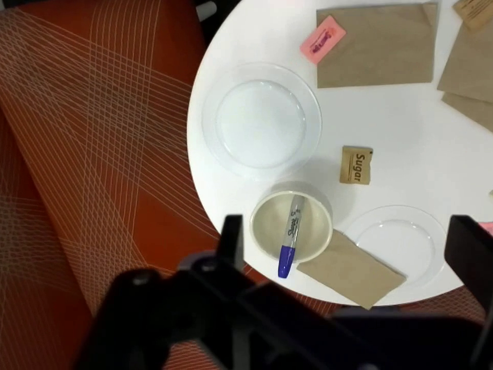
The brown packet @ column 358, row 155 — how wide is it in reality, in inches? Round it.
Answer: about 2 inches
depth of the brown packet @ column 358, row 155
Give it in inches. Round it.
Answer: about 23 inches
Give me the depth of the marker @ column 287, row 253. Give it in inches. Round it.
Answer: about 24 inches
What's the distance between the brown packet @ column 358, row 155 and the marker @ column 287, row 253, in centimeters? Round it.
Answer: about 19 centimeters
